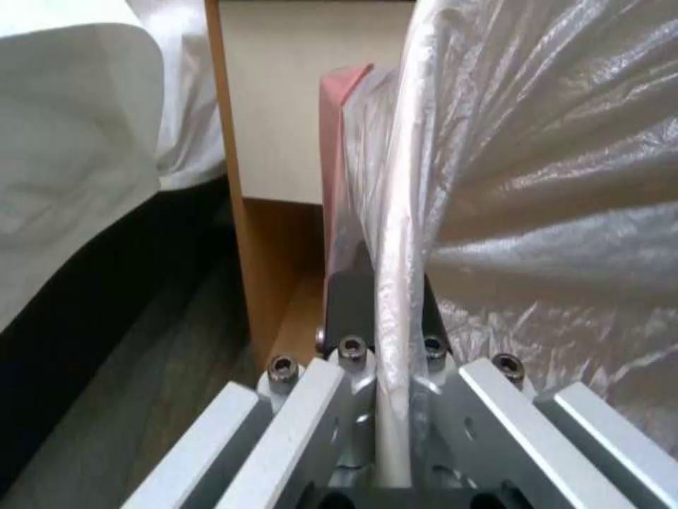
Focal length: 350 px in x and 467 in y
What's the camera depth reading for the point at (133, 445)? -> 50 centimetres
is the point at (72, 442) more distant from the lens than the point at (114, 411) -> No
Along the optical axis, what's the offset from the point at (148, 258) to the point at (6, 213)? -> -20 centimetres
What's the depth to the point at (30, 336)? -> 28 centimetres
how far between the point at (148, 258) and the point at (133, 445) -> 24 centimetres
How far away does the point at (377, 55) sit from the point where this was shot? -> 28 centimetres
